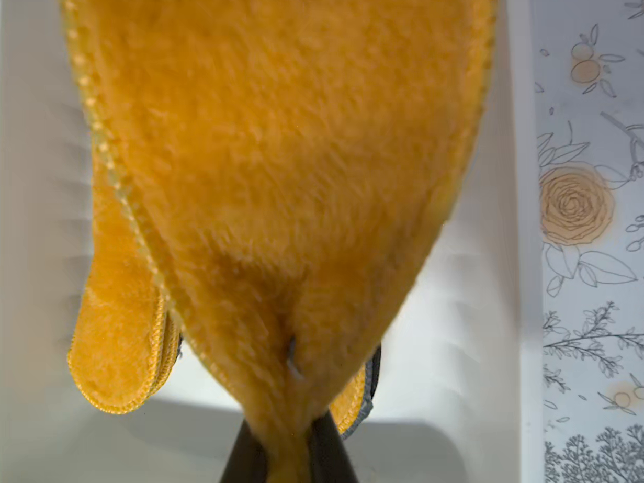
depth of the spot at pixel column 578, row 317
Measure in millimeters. The depth is 200 millimeters.
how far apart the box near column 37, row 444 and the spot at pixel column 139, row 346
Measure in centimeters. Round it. Around 8 centimeters.
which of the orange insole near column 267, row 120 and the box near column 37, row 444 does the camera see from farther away The box is further.
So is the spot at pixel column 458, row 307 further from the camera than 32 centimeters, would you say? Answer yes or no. no
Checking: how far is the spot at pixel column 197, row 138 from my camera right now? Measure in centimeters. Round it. About 6 centimeters from the camera.
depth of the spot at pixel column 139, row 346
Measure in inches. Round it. Depth: 7 inches.
